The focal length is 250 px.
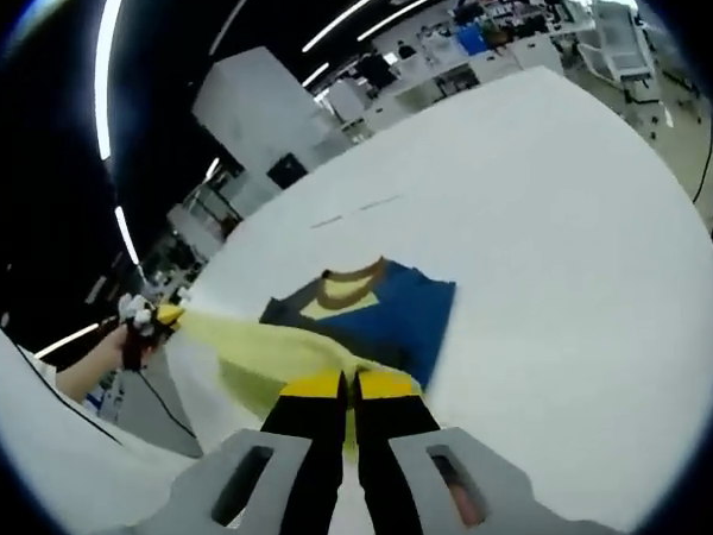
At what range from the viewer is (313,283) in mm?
430

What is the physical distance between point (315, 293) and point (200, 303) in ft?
3.086

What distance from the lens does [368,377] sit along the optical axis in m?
0.103

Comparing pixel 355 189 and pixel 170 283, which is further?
pixel 170 283

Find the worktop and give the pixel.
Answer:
[568, 249]

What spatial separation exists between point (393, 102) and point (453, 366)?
7.803ft

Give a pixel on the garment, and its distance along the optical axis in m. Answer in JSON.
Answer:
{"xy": [372, 314], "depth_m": 0.289}

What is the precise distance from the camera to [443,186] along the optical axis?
0.384 meters

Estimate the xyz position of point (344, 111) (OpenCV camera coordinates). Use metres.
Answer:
(-0.120, -1.603, 2.232)

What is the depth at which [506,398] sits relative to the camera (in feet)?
0.464

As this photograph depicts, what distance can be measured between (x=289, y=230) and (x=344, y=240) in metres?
0.377

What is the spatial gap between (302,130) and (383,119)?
129.1 centimetres

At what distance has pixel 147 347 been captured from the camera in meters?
0.302

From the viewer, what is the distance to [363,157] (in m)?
0.841

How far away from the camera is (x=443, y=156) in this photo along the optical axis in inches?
17.99

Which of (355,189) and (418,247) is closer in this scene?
(418,247)

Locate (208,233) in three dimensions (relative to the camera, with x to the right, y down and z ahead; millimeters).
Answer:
(-3847, -865, 5722)

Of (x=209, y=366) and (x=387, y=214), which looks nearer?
(x=387, y=214)

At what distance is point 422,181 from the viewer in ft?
1.452
